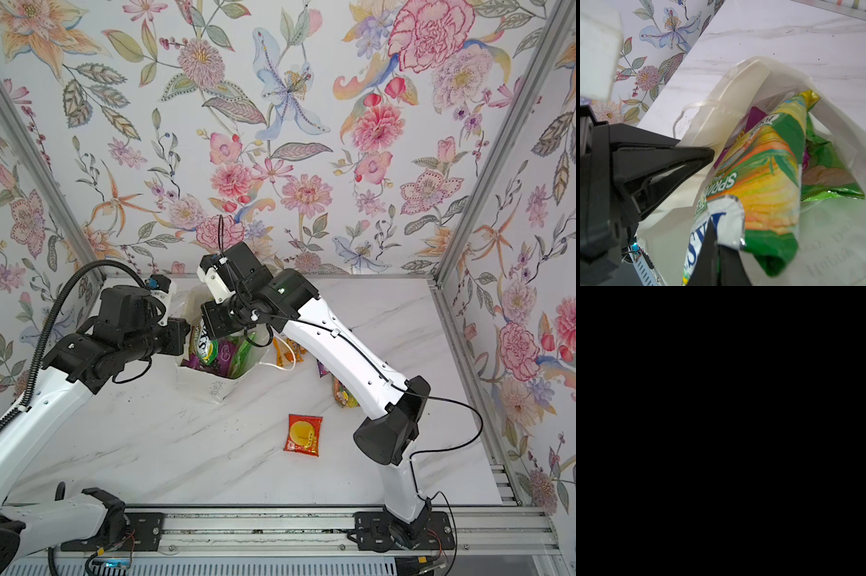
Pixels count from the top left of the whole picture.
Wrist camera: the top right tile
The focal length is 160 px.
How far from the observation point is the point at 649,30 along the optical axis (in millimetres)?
478

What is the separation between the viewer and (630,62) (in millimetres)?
490

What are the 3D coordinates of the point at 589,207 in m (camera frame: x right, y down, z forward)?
(-0.066, 0.030, 0.078)

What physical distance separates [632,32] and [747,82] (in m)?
0.506

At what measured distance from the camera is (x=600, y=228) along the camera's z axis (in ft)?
0.244

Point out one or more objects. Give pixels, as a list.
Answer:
- green chip bag [825, 158]
- purple pack [756, 116]

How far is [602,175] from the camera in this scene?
88 mm

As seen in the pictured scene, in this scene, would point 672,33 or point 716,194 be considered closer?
point 716,194

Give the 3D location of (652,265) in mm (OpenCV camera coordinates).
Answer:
(-188, 304, 432)

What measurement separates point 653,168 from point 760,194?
0.226 feet

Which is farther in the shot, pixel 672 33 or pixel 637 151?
pixel 672 33

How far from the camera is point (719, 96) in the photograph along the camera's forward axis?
116 mm

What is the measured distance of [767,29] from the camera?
1.516 ft

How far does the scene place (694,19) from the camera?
0.559m

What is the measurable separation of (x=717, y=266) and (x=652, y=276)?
504 millimetres

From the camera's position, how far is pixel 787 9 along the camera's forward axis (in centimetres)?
45.2

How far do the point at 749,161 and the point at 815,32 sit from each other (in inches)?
19.01

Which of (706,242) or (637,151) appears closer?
(706,242)
